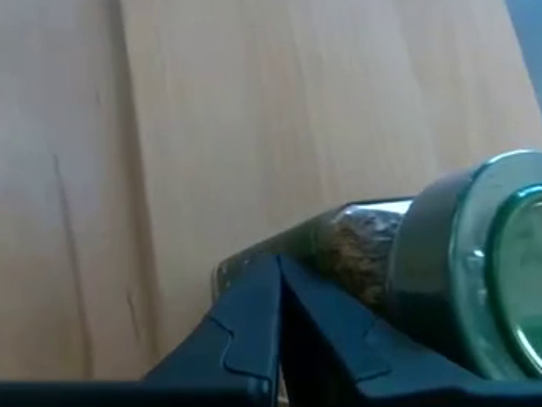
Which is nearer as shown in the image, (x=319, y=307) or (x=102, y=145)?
(x=319, y=307)

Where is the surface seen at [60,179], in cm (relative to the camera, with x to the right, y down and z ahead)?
(-8.5, -0.9, 19.9)

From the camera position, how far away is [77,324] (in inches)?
7.43

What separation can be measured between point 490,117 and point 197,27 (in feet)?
0.465

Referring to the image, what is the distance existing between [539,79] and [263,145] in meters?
1.742

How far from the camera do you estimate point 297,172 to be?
7.59 inches

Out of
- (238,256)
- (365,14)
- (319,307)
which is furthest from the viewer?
(365,14)

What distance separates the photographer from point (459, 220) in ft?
0.273

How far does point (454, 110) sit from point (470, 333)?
0.176 m

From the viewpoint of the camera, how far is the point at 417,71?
23.1 cm

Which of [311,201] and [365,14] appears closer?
[311,201]

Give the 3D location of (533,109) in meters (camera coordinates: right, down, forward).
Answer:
(0.127, -0.046, 0.257)

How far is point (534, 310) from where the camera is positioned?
84mm

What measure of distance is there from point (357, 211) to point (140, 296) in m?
0.123

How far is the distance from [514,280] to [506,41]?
0.215 metres

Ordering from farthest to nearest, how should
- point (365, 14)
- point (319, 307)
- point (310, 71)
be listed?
point (365, 14) > point (310, 71) > point (319, 307)

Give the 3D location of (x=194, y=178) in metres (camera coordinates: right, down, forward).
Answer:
(-0.027, -0.009, 0.175)

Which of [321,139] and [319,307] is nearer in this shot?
[319,307]

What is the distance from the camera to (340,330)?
0.073 metres

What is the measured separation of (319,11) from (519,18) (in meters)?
1.756

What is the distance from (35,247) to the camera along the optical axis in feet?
0.619

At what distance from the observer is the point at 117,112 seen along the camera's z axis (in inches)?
8.47

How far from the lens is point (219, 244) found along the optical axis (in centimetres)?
17.3
